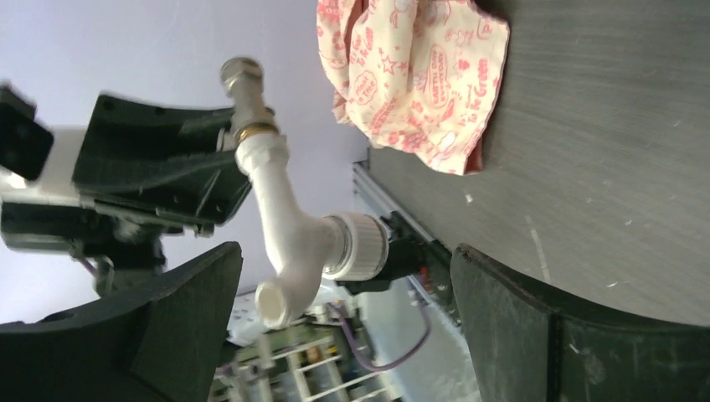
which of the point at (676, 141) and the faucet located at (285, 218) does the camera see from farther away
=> point at (676, 141)
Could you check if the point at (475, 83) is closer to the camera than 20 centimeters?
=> No.
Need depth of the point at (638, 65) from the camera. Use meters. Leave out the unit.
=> 0.243
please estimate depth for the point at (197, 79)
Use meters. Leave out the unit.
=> 0.650
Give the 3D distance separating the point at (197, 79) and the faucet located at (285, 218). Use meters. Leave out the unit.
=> 0.592
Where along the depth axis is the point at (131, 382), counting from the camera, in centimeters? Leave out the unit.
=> 7.5
